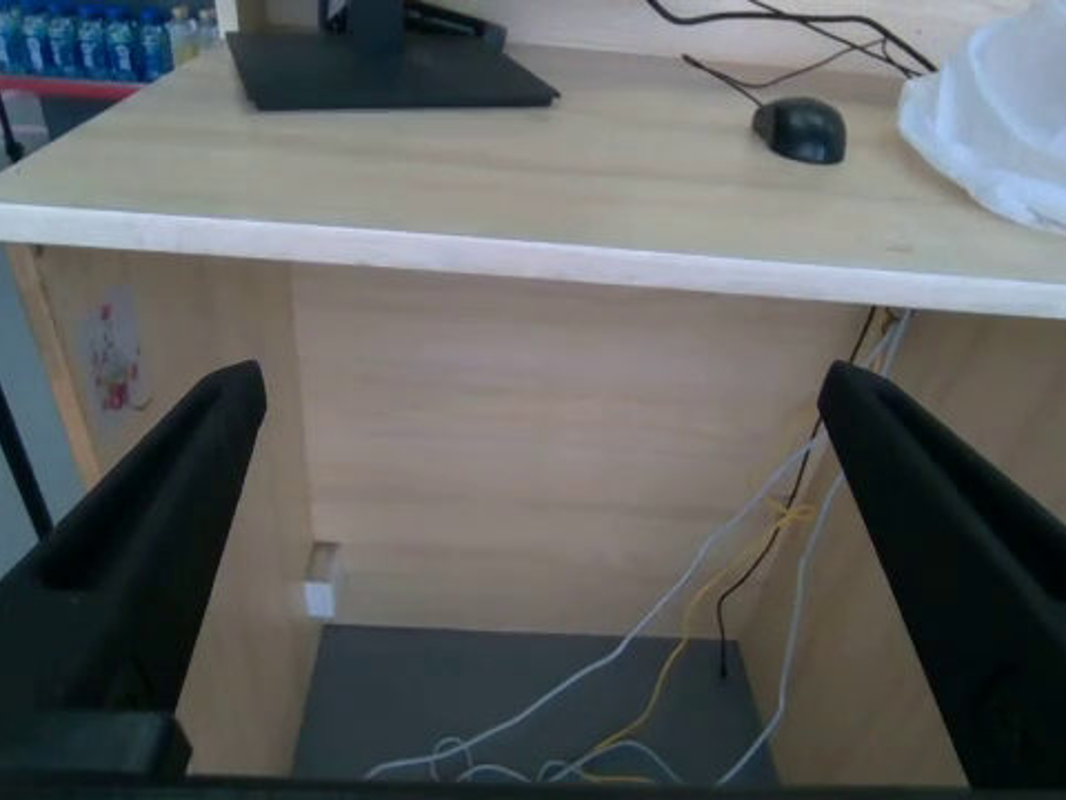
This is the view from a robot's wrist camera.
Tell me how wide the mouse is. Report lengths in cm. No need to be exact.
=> 6cm.
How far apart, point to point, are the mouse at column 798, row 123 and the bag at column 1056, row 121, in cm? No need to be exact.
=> 14cm.
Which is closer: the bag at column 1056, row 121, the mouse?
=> The bag.
